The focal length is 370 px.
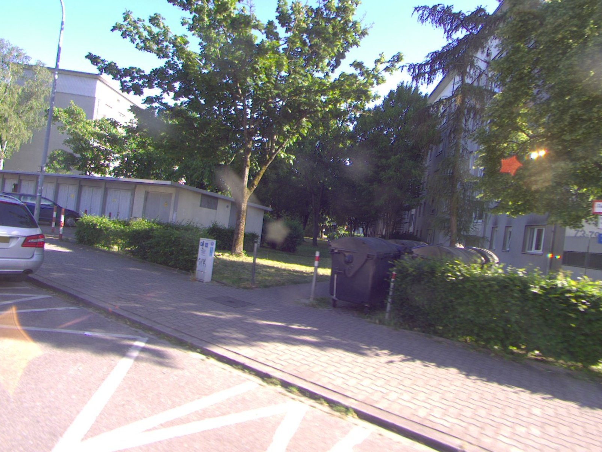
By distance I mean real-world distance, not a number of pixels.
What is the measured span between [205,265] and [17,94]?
1747 inches

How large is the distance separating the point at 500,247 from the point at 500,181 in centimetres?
1115

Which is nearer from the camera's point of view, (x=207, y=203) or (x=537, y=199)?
(x=537, y=199)

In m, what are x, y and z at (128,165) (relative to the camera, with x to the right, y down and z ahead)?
(-15.74, -5.27, 34.92)

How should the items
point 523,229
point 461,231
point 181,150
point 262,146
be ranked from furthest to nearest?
point 523,229 → point 461,231 → point 262,146 → point 181,150

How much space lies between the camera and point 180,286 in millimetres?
7859

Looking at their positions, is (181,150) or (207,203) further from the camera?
(207,203)

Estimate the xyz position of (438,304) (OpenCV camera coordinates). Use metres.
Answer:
(2.23, 1.23, 5.91)

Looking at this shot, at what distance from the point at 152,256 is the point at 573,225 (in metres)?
10.2

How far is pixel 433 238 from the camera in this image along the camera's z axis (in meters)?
31.7

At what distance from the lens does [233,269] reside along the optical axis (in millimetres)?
10660

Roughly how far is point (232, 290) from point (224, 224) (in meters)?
12.2

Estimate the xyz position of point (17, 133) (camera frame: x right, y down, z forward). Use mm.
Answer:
(-30404, -9453, 41733)

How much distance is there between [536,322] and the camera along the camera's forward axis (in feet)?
16.6

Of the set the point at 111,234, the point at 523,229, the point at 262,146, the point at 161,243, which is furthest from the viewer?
the point at 523,229

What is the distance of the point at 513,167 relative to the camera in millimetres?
9803

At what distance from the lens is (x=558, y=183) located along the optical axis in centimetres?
720

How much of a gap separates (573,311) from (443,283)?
70.3 inches

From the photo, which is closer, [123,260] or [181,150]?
[123,260]

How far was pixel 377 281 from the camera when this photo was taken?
7057 millimetres

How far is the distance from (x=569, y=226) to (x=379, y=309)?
168 inches

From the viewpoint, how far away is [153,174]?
1428 inches

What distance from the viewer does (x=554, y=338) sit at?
16.3ft
